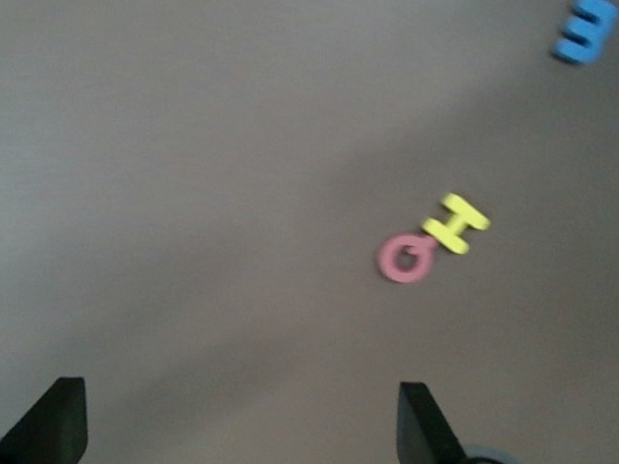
1. what's the real distance the pink-red round letter at (406,258) to point (145,149)
Measure in metres.
0.181 meters.
2. What's the depth of the pink-red round letter at (406,258) in this frame in metres?
0.354 meters.
3. From where the camera stands, is point (386,453) or point (514,122) closer?
Point (514,122).
